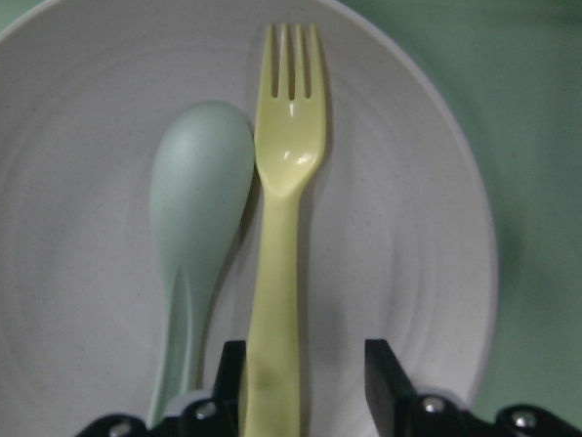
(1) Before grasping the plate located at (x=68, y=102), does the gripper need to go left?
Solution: Yes.
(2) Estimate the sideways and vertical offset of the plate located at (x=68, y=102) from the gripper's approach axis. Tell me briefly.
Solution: Move 3.4 inches left and 3.7 inches up.
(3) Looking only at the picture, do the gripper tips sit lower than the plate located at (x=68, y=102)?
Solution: Yes.
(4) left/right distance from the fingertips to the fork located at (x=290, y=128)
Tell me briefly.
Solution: Estimate: 0.2 inches left.
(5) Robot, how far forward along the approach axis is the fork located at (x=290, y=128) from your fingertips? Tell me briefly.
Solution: Estimated 0.3 inches.
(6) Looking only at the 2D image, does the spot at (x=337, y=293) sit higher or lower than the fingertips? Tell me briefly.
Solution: The spot at (x=337, y=293) is higher in the 2D image.
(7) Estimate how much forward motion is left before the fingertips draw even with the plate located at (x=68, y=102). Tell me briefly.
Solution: That'd be 0.6 inches.
